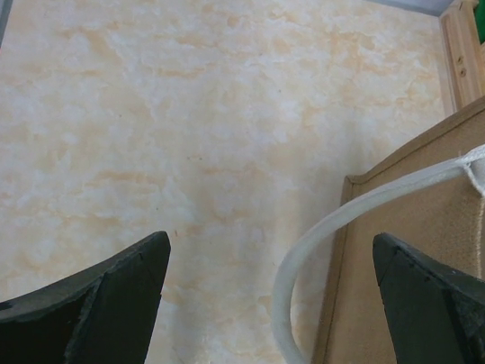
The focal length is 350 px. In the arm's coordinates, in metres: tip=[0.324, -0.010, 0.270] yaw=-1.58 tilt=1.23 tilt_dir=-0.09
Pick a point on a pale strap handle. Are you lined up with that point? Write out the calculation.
Pale strap handle: at (481, 164)
Where the gripper would land if it went straight down: (223, 292)
Gap right in the picture ≈ 0.114 m
Gap up in the picture ≈ 0.046 m
Picture right, in the arm's axes = (cos(yaw), sin(yaw)) = (cos(-1.58), sin(-1.58)) = (-0.009, -1.000)
Picture up, in the arm's axes = (-sin(yaw), cos(yaw)) = (1.000, -0.009)
Move = gap right × picture right + gap up × picture up = 0.114 × (-0.009, -1.000) + 0.046 × (1.000, -0.009) = (0.045, -0.114) m
New position = tip + move = (0.324, -0.010) + (0.045, -0.114) = (0.369, -0.124) m
Distance to move = √(0.045² + (-0.114)²) = 0.123 m
Lined up (within 0.02 m)? 0.123 ≥ 0.02, so no
